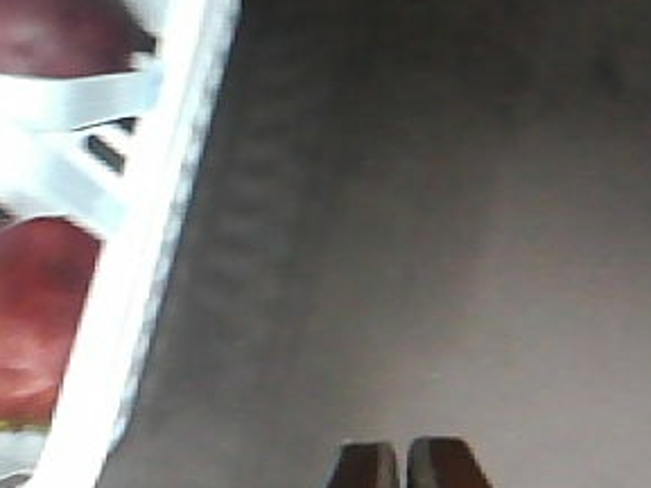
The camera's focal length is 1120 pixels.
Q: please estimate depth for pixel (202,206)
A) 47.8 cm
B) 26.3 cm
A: A
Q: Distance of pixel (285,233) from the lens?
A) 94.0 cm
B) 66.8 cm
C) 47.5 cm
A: C
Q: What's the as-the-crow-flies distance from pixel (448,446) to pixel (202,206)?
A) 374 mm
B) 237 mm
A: A
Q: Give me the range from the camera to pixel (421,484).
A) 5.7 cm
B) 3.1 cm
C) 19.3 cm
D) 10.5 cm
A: D
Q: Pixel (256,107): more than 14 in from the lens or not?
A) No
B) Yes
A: B
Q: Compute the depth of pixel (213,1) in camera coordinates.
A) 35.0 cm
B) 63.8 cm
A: A
